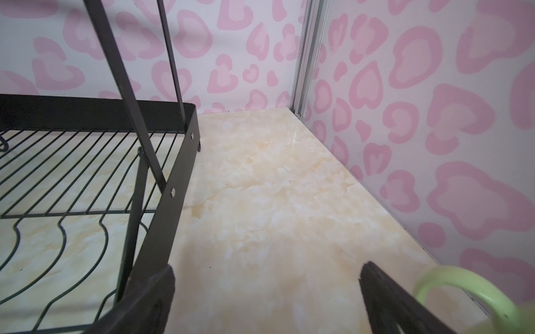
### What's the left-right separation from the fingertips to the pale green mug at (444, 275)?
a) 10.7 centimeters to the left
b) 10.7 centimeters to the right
b) 10.7 centimeters to the right

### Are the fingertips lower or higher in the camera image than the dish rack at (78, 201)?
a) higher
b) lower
b) lower

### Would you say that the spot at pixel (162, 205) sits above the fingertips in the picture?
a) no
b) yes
b) yes

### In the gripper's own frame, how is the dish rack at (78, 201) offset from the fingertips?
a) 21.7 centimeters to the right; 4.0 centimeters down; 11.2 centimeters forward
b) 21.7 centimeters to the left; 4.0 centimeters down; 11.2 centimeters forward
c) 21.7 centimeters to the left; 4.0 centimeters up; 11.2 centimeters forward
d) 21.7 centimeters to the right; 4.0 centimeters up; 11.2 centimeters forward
b) 21.7 centimeters to the left; 4.0 centimeters down; 11.2 centimeters forward

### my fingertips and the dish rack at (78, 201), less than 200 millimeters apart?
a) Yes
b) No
b) No

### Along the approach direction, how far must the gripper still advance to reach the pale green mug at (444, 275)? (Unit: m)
0.012 meters

